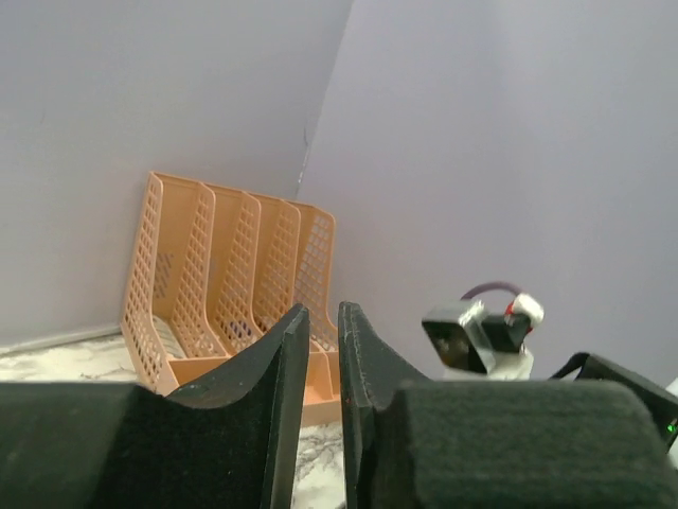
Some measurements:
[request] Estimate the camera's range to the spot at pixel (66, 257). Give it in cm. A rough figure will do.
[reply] around 61 centimetres
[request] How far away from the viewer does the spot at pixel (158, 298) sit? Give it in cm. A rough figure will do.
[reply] around 74 centimetres
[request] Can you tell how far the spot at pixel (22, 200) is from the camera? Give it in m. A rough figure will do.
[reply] around 0.54 metres
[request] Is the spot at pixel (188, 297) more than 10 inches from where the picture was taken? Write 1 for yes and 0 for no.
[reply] 1
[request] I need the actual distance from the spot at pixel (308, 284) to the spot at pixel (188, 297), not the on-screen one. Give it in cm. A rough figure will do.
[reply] around 24 centimetres
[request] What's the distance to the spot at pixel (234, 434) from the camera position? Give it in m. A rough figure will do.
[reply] around 0.05 metres
